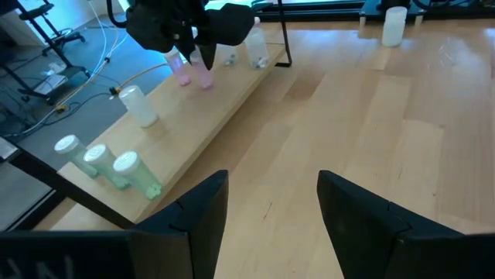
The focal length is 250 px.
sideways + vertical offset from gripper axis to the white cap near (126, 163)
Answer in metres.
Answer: To center the white cap near (126, 163) on the tool axis, the gripper moves 0.139m to the left and 0.054m down.
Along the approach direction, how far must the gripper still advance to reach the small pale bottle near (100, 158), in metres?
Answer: 0.163m more.
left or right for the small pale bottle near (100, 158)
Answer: Looks like left.
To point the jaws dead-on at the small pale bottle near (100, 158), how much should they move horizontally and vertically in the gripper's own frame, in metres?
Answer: It's 0.181m to the left and 0.059m down in the gripper's frame.
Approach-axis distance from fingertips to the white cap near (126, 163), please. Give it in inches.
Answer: 5.4in ahead.
